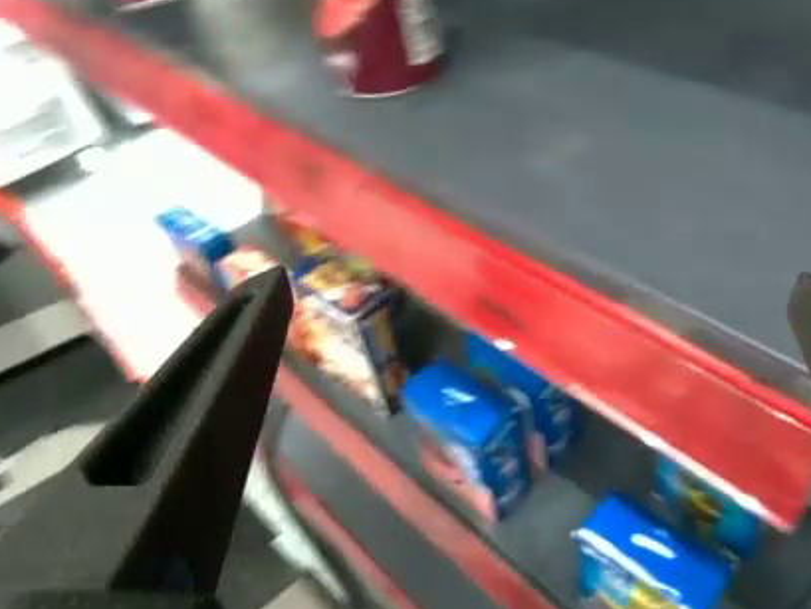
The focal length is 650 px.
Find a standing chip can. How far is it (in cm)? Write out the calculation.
Location: (379, 26)
Opposite edges: (314, 33), (432, 0)
Apparent span = sqrt((432 - 314)**2 + (33 - 0)**2) = 123 px
Real span ~ 6.2 cm
Distance from the camera = focal length * real span / apparent span = 650 * 6.2 / 123 = 32.8 cm
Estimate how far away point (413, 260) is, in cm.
29.3
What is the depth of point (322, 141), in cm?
31.7
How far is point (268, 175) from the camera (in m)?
0.359
